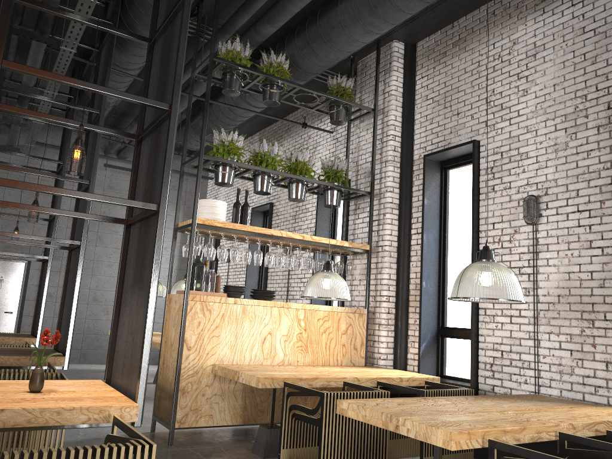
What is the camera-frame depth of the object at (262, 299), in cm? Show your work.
Edge pixels: (251, 298), (275, 298)
Real size parallel to the image plane ≈ 27.3 cm
Size in pixels = 275 - 251 = 24 px
Focal length ≈ 530 px
Distance from the camera = focal length × real size / size in pixels = 530 × 27.3 / 24 = 602.9 cm
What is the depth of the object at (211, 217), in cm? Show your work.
Edge pixels: (197, 217), (226, 218)
Real size parallel to the image plane ≈ 31.5 cm
Size in pixels = √((226 - 197)² + (218 - 217)²) = 29 px
Distance from the camera = focal length × real size / size in pixels = 530 × 31.5 / 29 = 575.7 cm
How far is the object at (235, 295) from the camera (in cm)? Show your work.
Edge pixels: (226, 294), (244, 295)
Real size parallel to the image plane ≈ 19.2 cm
Size in pixels = √((244 - 226)² + (295 - 294)²) = 18 px
Distance from the camera = focal length × real size / size in pixels = 530 × 19.2 / 18 = 565.3 cm
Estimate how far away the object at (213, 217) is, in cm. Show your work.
Edge pixels: (198, 217), (226, 218)
Real size parallel to the image plane ≈ 30.6 cm
Size in pixels = √((226 - 198)² + (218 - 217)²) = 28 px
Distance from the camera = focal length × real size / size in pixels = 530 × 30.6 / 28 = 579.2 cm
